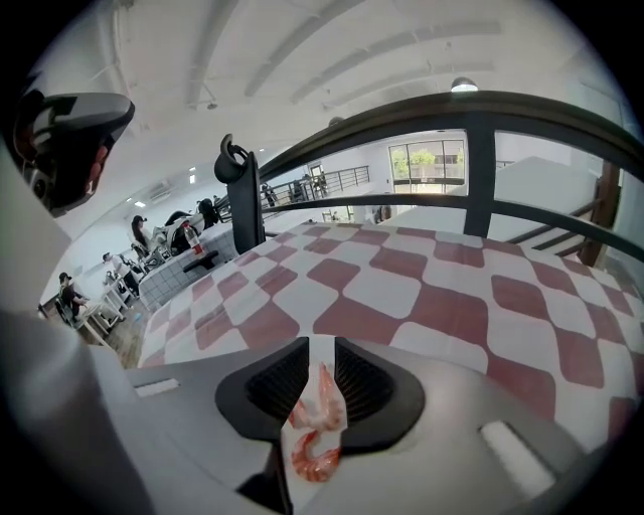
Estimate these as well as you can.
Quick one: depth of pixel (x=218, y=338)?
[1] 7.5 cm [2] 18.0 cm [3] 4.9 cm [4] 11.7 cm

2

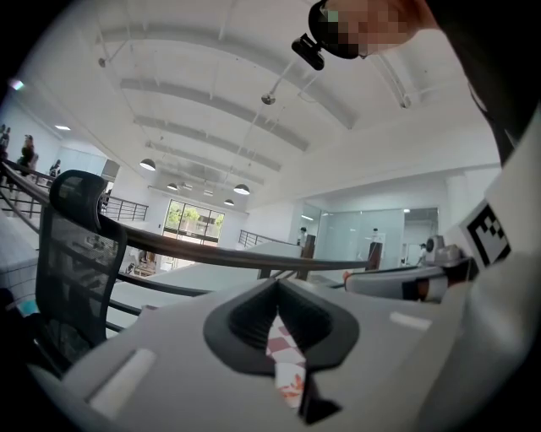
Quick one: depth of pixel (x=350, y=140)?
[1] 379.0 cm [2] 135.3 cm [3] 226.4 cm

3

